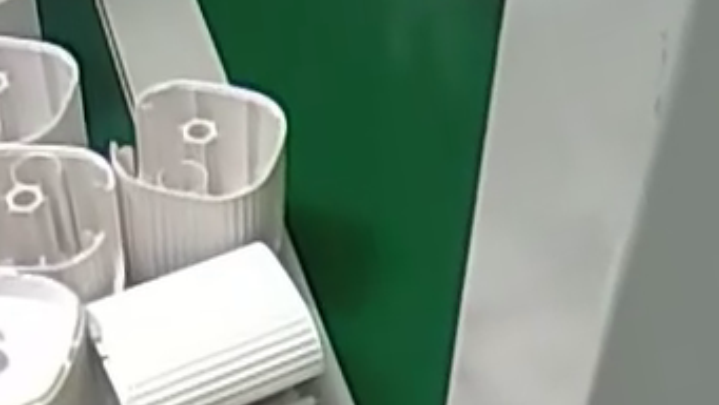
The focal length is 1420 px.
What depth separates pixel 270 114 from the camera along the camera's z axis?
1.591 ft

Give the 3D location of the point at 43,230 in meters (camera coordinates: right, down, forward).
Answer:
(-0.106, 0.010, 0.477)

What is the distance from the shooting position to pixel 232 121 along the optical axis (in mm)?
493

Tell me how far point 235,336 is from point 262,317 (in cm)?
1.1

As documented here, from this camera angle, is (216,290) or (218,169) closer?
(216,290)

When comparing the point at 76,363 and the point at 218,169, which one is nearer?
the point at 76,363

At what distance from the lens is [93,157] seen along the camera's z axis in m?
0.465

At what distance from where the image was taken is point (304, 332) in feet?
1.423

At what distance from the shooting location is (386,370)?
49.3 cm

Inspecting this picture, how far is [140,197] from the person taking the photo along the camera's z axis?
1.515 ft

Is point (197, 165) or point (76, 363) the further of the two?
point (197, 165)

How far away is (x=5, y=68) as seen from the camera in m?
0.513

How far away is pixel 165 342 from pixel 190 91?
10.3 cm

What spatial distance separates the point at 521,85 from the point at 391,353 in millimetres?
122

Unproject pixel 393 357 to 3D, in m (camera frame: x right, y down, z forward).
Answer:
(0.012, 0.054, 0.495)

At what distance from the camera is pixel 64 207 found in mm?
478

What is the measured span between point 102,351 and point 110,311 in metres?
0.021

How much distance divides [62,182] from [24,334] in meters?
0.068

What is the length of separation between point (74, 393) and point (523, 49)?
0.546 feet

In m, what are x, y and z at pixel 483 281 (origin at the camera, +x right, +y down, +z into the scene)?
(0.037, 0.024, 0.425)

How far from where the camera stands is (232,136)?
0.497 metres
